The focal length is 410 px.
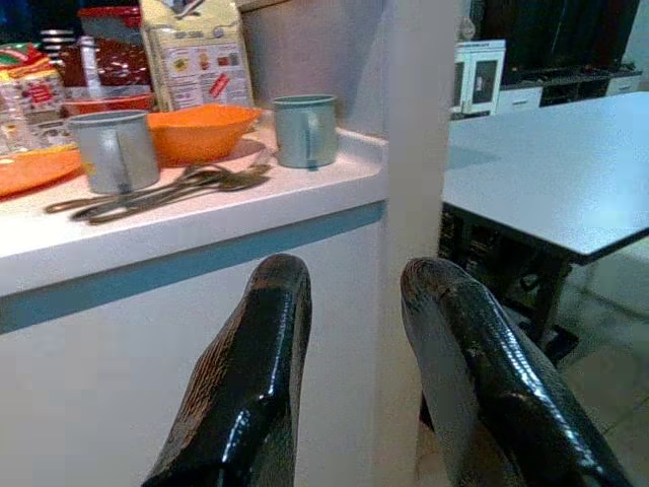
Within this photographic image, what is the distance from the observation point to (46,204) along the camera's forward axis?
0.42 m

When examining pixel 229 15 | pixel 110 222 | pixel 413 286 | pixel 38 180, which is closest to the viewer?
pixel 413 286

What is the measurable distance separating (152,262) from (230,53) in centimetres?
42.6

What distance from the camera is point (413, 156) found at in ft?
1.60

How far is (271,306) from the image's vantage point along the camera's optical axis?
0.07m

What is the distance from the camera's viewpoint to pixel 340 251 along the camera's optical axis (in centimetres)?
49.6

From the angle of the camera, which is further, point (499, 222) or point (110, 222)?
point (499, 222)

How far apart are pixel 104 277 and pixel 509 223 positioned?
47.0 centimetres

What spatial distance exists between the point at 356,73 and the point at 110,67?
0.43 m

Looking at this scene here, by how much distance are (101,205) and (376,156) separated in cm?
29.6

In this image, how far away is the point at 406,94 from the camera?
44.8 cm

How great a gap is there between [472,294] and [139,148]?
17.78 inches

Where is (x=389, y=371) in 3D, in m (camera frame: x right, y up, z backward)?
(0.101, -0.204, -0.630)

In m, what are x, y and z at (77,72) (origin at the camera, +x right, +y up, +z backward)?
(-0.394, 0.266, -0.652)

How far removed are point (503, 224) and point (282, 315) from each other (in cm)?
51.8

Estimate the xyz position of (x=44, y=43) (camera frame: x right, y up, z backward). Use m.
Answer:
(-0.482, 0.337, -0.704)

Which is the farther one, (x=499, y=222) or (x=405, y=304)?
(x=499, y=222)

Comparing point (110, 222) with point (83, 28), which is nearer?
point (110, 222)

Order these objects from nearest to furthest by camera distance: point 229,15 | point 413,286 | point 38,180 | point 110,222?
point 413,286 → point 110,222 → point 38,180 → point 229,15

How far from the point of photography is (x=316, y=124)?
0.47m

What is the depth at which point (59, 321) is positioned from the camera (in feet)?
1.20

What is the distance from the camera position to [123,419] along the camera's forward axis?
437 mm

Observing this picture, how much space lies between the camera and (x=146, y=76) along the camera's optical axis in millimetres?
684
